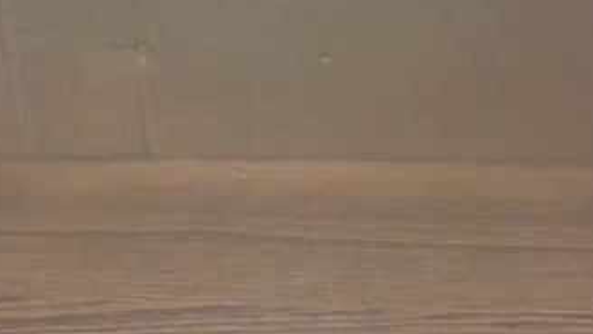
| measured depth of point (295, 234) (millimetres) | 493 |
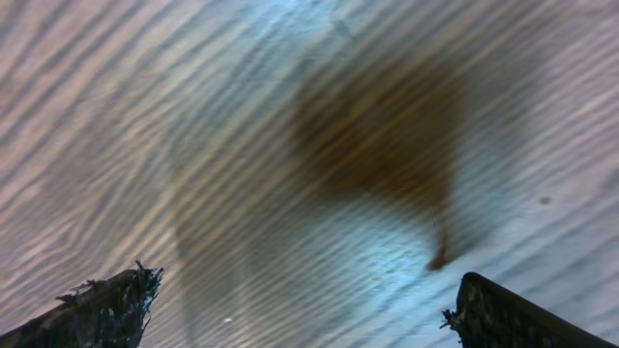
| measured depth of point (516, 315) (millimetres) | 70 |
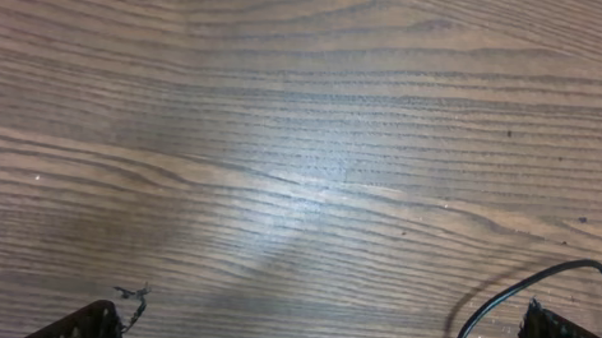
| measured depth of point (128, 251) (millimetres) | 222 |
